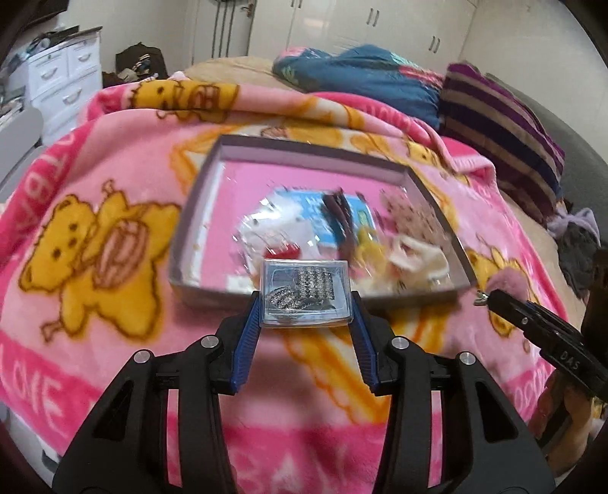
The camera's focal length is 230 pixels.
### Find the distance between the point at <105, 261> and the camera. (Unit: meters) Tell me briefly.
In camera coordinates, the point at <105, 261> has a depth of 0.166 m.

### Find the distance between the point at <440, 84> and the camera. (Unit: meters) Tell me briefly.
In camera coordinates, the point at <440, 84> has a depth of 0.518 m.

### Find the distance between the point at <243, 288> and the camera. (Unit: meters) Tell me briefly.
In camera coordinates, the point at <243, 288> has a depth of 0.189 m.

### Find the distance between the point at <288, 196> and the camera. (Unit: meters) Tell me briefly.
In camera coordinates, the point at <288, 196> has a depth of 0.277 m.

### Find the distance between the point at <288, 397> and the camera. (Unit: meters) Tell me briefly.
In camera coordinates, the point at <288, 397> has a depth of 0.143 m.

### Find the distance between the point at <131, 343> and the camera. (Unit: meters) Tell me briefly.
In camera coordinates, the point at <131, 343> has a depth of 0.131 m.

